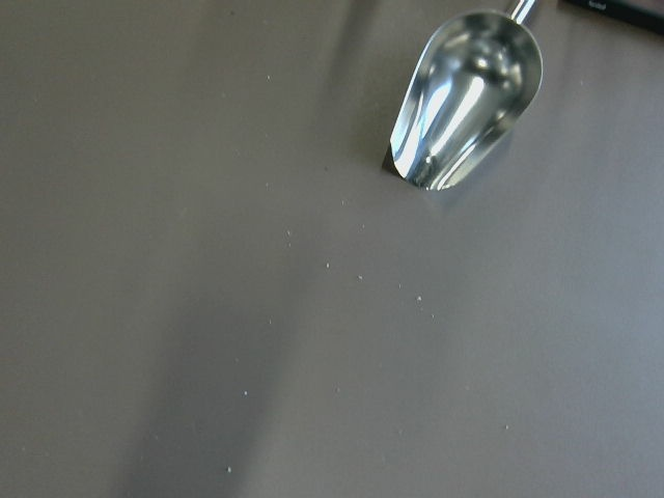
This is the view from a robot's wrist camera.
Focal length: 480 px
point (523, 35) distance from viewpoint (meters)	0.39
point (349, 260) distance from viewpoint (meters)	0.40
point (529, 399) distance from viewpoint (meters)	0.39
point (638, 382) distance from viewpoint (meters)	0.39
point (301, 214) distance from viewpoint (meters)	0.41
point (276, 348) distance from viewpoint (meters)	0.39
